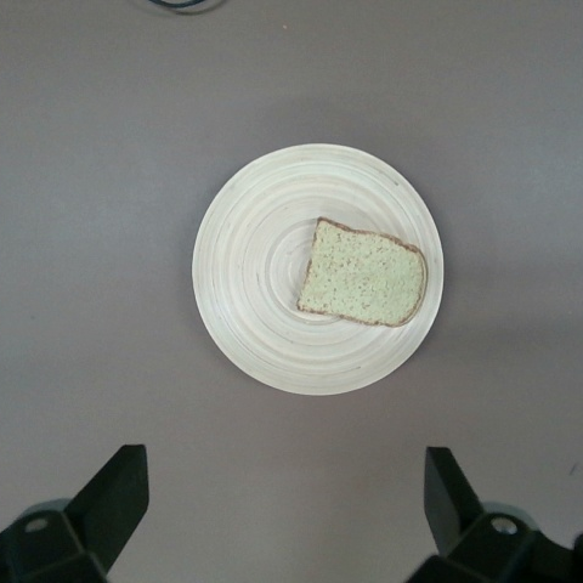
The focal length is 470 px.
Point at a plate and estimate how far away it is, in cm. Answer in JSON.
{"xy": [254, 239], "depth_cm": 58.5}
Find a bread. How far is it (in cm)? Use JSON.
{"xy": [364, 278], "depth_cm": 57.1}
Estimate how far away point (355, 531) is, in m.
0.650
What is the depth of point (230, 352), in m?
0.589
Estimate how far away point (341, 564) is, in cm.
65.7
